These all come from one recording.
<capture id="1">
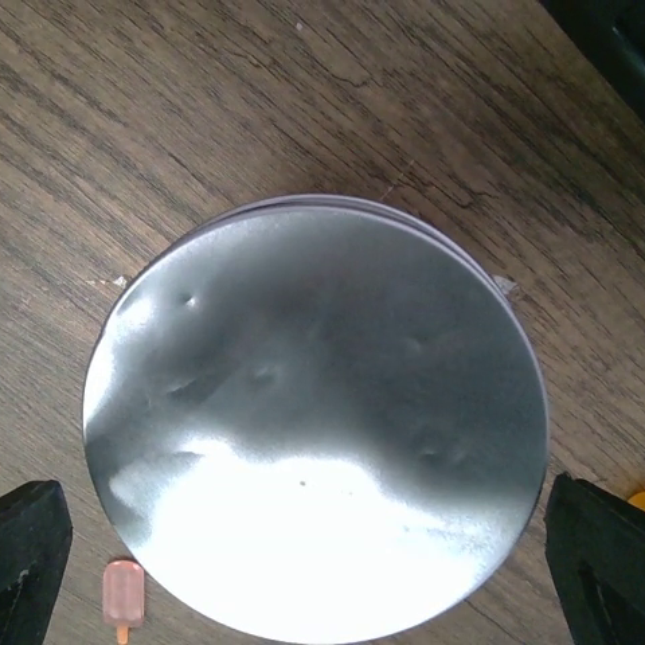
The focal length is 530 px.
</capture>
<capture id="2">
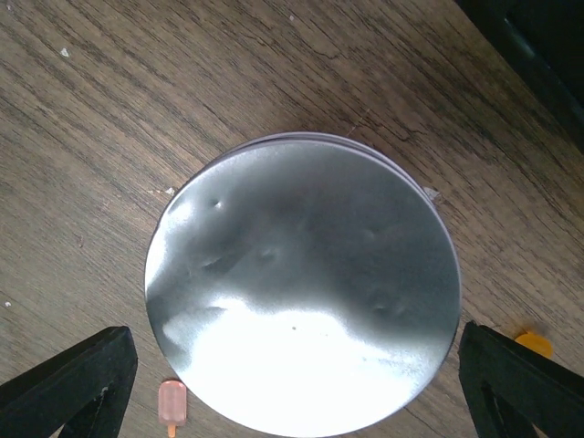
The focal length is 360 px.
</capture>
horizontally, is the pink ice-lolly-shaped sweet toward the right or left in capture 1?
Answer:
left
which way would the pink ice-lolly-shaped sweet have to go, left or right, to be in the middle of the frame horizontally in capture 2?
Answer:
right
